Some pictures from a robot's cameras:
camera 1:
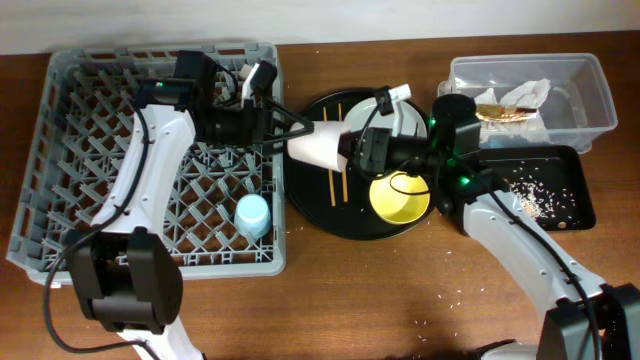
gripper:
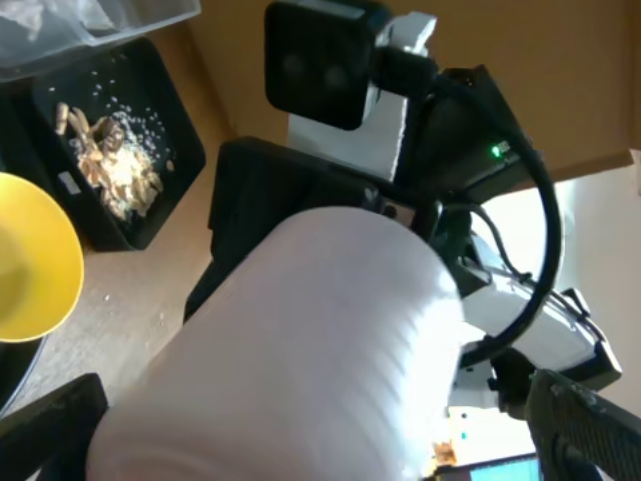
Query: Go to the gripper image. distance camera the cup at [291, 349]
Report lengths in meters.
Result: ~0.085 meters
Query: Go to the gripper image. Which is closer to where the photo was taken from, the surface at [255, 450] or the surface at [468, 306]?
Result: the surface at [255, 450]
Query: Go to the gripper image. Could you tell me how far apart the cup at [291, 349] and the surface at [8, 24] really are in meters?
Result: ~0.456 meters
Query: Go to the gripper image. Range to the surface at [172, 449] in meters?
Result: ~0.068 meters
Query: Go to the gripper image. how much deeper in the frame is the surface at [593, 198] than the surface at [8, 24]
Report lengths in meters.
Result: ~2.767 meters
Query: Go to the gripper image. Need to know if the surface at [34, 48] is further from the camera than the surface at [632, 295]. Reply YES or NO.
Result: NO
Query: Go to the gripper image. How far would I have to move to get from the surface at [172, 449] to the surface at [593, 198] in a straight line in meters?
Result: ~3.701 meters
